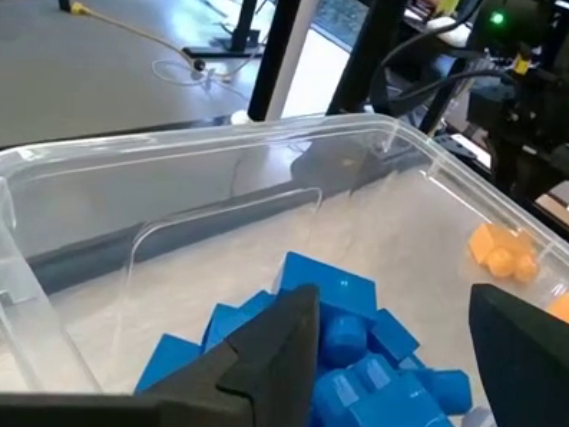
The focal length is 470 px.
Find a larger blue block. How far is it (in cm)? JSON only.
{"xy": [346, 290], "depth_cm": 29.6}
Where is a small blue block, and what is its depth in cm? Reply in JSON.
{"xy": [394, 343], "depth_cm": 31.6}
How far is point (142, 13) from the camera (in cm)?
283.2
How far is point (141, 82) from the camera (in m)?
2.251
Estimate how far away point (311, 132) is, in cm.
25.9
